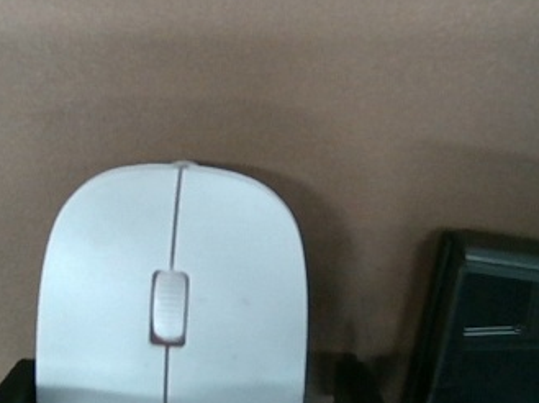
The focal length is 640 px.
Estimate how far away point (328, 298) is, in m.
0.147
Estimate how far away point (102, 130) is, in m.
0.141
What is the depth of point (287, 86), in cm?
13.5
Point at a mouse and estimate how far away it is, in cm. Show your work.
Position in the image: (172, 305)
Edge pixels: (36, 360), (305, 360)
Size in the image = 305 − 36 = 269 px
Physical size ≈ 5.5 cm
Distance from the camera = focal length × physical size ÷ size in the image = 640 × 5.5 ÷ 269 = 13.1 cm
